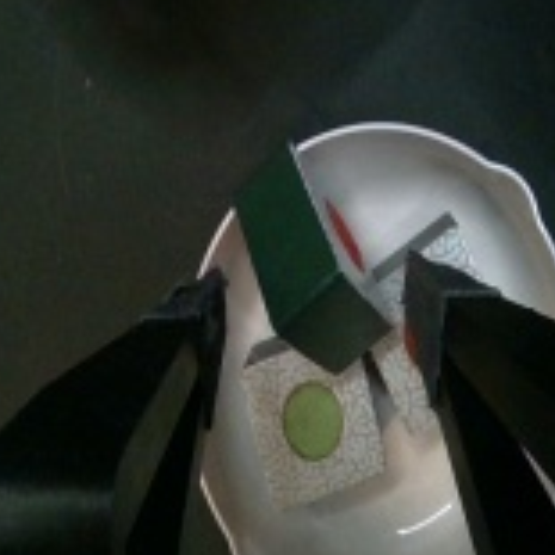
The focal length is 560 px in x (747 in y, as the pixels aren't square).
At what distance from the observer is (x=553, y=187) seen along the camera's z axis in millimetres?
168

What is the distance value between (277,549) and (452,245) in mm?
86

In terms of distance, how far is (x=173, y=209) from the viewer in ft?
0.613

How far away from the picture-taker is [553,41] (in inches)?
6.45

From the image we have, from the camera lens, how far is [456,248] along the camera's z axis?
15.6 cm

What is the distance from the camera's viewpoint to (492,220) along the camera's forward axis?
0.533 ft

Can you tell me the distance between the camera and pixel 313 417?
163 millimetres

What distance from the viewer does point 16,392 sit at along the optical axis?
202 millimetres

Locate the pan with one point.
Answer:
(520, 259)

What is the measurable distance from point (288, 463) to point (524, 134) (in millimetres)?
103

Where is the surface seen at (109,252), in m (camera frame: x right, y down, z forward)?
(-0.057, -0.007, 0.192)

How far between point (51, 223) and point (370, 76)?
4.48 inches

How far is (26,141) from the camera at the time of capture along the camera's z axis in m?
0.192

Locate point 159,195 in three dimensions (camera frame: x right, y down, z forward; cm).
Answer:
(-3.9, -2.1, 18.7)
